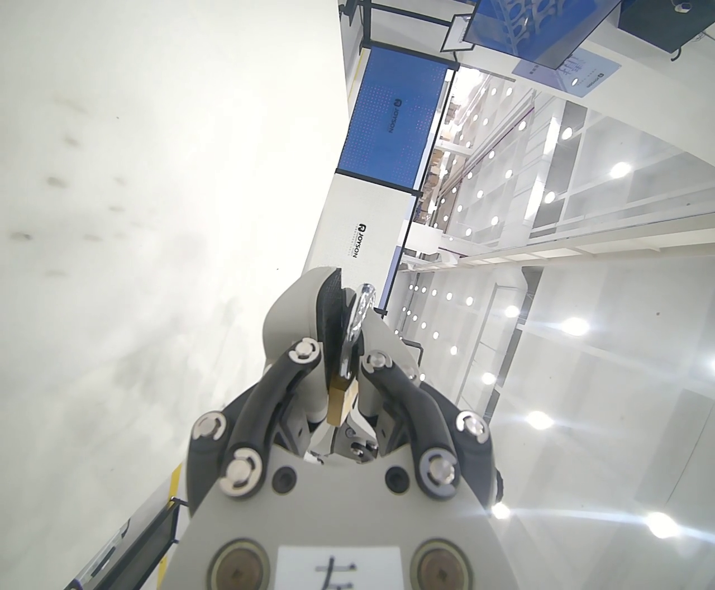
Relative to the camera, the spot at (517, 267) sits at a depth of 698.6 centimeters.
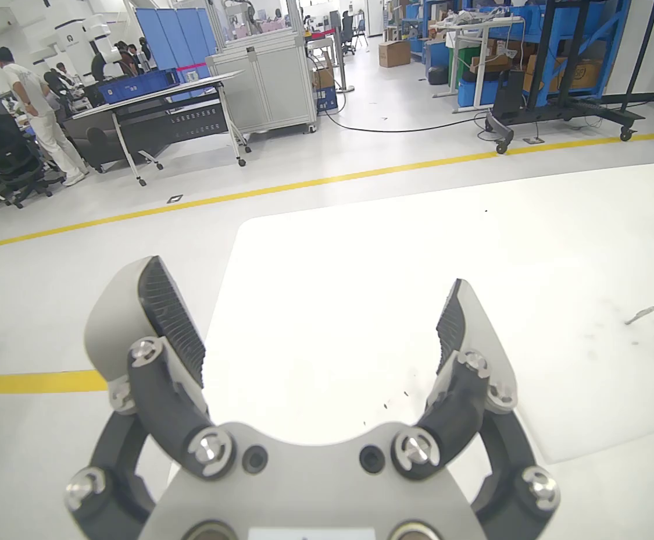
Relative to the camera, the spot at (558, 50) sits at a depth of 214.9 centimeters.
